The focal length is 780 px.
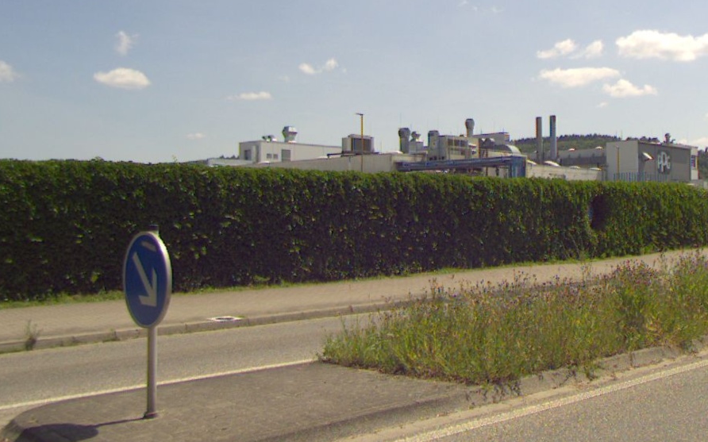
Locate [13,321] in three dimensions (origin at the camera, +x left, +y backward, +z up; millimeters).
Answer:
(4547, -10952, -1295)

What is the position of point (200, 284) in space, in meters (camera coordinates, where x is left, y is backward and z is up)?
(2.91, -15.29, -1.16)

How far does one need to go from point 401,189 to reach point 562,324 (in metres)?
11.7

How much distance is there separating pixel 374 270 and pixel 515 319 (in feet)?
35.5

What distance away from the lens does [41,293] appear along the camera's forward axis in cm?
1367

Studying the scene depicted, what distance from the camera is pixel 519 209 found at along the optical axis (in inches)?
855

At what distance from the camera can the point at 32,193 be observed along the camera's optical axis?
1353 cm

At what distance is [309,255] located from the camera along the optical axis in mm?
16999

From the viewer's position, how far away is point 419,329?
278 inches

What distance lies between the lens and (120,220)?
1442 cm

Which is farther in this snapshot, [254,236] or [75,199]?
[254,236]

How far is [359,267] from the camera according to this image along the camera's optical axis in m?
17.8

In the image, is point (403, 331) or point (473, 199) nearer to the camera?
point (403, 331)

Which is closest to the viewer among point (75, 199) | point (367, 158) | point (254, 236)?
point (75, 199)

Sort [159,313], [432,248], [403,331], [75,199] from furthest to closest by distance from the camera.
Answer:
[432,248]
[75,199]
[403,331]
[159,313]

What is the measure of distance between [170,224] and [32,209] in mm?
2418

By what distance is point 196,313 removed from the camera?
1197 centimetres

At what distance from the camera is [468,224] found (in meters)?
20.4

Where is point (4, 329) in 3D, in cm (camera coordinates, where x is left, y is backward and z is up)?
(436, -1025, -131)

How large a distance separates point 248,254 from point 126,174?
9.62 feet

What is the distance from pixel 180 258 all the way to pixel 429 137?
58.9m

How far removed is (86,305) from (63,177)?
2.42 meters
